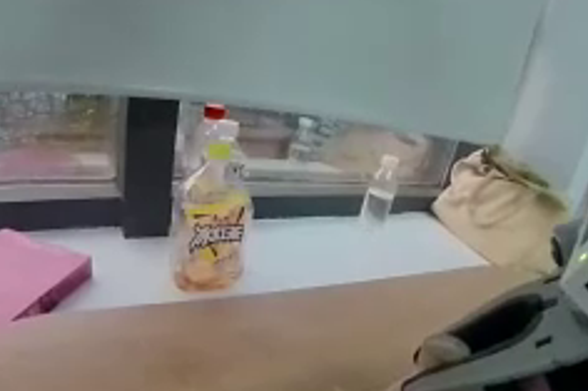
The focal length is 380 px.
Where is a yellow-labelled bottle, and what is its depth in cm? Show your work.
Position in the image: (213, 215)
Opposite edges: (175, 205), (250, 205)
Apparent size = 250 − 175 = 75 px
True size ≈ 9.4 cm
Depth = focal length × true size ÷ apparent size = 380 × 9.4 ÷ 75 = 47.6 cm
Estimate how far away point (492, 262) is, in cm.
84.7
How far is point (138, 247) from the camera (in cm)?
57.9
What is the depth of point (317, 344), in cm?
38.2
